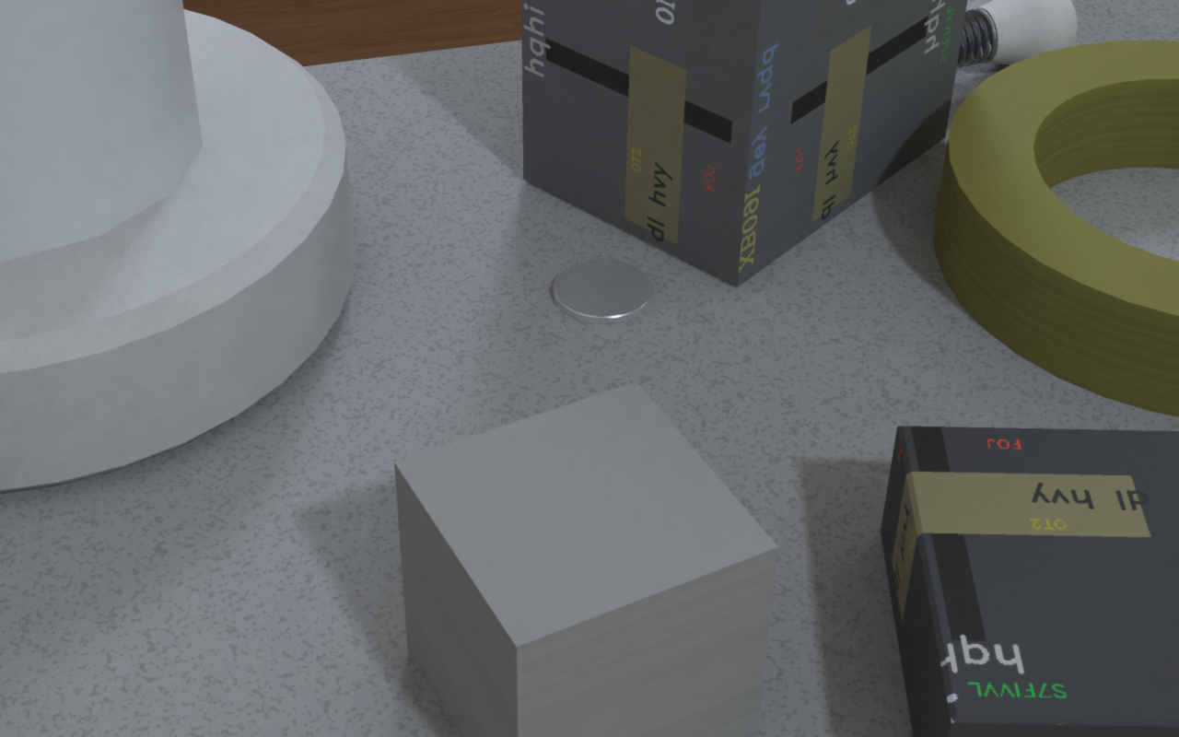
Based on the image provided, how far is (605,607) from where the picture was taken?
0.258 m

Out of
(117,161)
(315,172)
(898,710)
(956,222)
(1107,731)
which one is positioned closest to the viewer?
(1107,731)

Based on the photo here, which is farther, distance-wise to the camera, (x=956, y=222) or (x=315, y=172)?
(x=956, y=222)

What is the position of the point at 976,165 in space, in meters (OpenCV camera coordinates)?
(0.083, -0.043, 0.386)

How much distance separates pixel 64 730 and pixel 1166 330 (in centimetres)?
21.5

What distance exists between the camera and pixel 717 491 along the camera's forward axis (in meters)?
0.277

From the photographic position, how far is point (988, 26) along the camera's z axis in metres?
0.450

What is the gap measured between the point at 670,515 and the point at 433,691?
57 mm

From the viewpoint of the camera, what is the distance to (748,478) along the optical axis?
34.3 cm

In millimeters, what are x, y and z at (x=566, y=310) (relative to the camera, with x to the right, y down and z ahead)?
(-5, -12, 382)

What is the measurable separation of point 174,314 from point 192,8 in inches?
66.61

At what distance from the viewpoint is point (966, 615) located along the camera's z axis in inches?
11.00

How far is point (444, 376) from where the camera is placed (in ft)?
1.201

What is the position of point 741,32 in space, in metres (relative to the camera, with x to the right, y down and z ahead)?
(0.030, -0.066, 0.354)

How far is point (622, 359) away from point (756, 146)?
0.169 feet

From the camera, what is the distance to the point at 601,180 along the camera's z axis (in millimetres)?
403

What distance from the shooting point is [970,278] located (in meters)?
0.381

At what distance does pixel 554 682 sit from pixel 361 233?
16.9cm

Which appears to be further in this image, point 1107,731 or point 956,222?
point 956,222

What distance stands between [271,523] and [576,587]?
0.091m

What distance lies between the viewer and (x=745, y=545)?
0.268 meters

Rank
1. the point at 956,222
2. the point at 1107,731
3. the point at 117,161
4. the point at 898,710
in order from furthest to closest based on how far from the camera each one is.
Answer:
the point at 956,222 → the point at 117,161 → the point at 898,710 → the point at 1107,731

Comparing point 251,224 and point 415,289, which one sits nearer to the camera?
point 251,224
